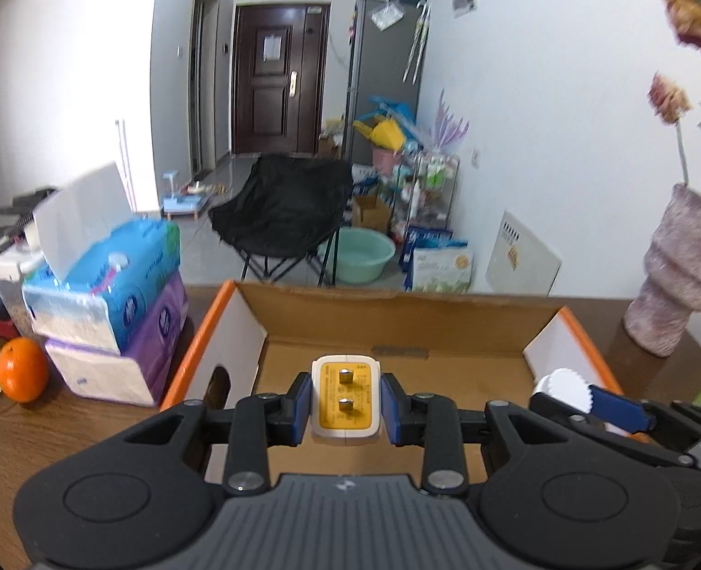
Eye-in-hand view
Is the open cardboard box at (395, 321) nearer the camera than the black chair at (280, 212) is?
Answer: yes
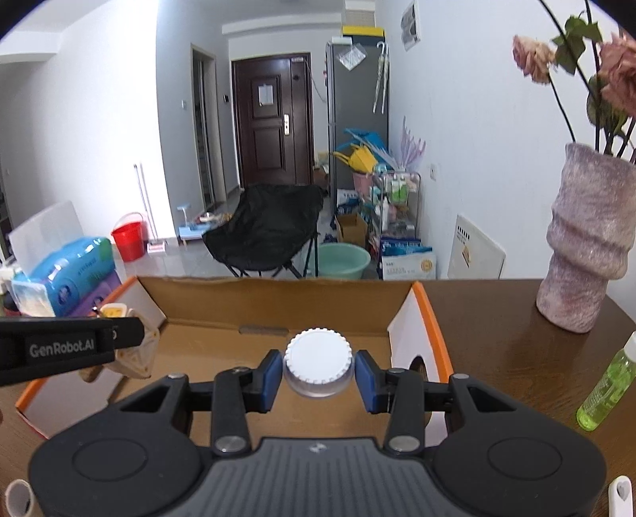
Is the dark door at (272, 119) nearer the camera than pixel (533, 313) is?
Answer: no
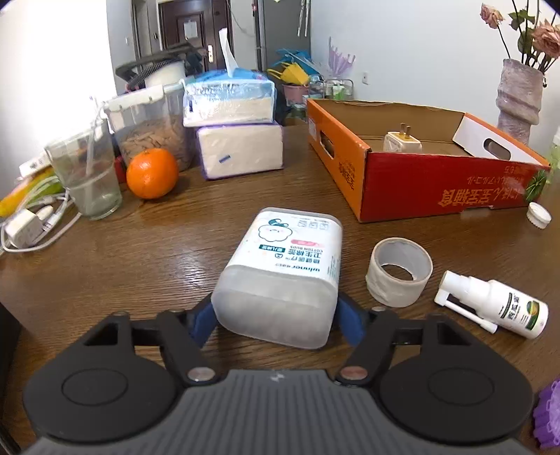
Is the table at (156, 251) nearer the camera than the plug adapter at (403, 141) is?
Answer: yes
